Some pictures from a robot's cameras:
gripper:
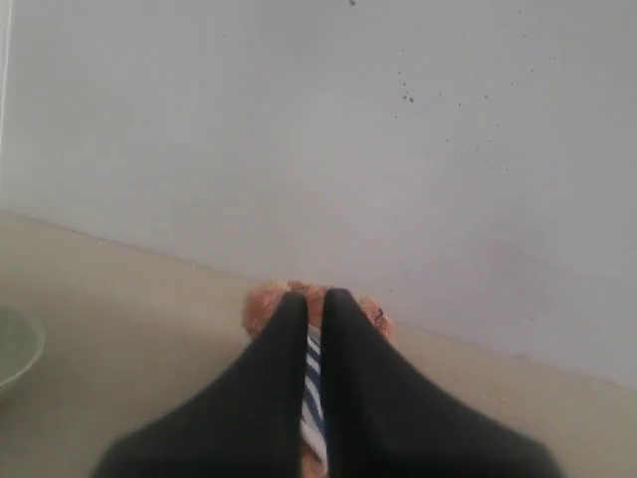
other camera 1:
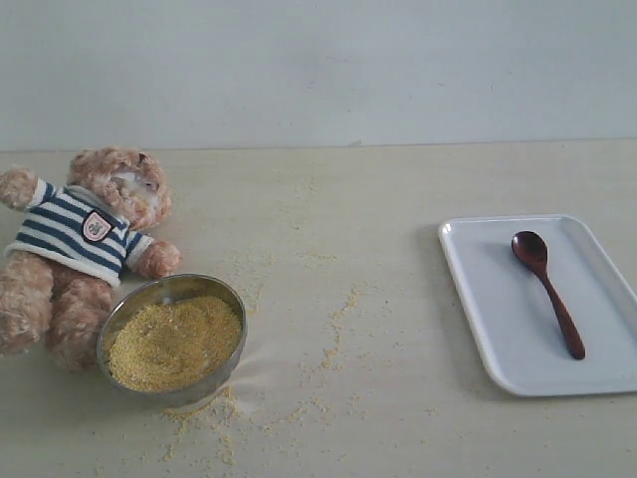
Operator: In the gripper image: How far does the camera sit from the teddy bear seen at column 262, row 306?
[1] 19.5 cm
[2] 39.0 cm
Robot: [2]
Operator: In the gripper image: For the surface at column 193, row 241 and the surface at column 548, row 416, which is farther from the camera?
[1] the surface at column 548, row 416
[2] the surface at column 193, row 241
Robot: [2]
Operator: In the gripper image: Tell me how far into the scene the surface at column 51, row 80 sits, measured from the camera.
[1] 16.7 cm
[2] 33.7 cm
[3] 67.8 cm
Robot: [3]
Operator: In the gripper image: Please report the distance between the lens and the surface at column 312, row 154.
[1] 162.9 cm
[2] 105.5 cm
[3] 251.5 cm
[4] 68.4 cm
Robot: [4]
